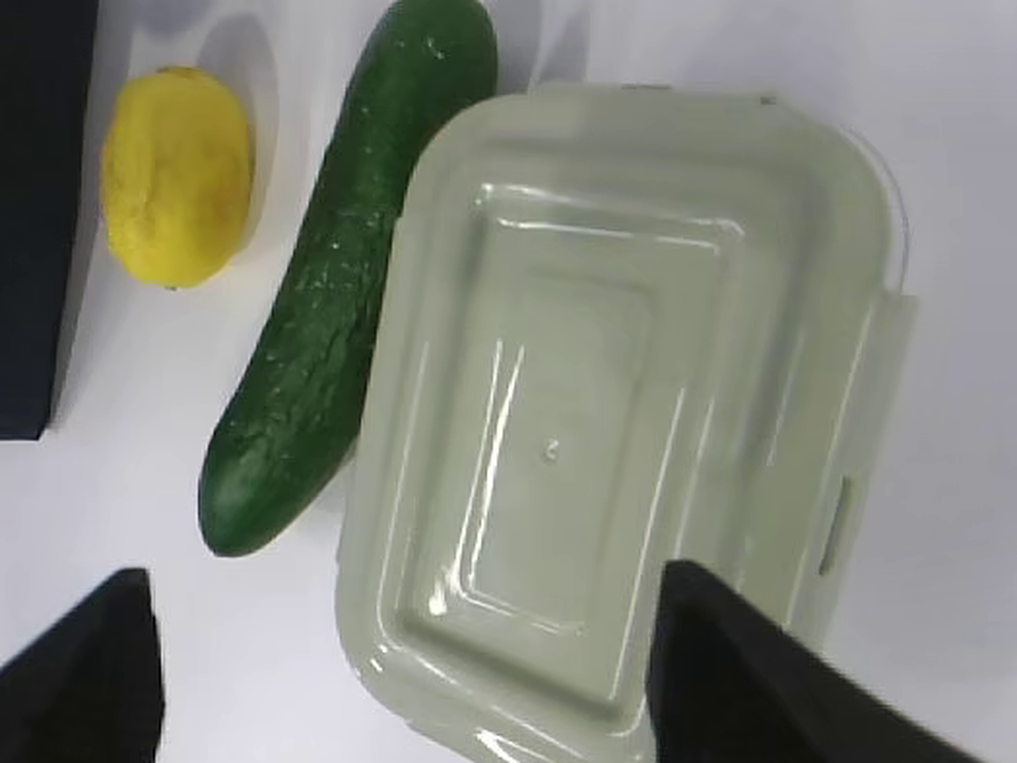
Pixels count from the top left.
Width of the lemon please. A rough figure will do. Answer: Approximately 0.05 m.
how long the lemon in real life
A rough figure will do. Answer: Approximately 0.07 m.
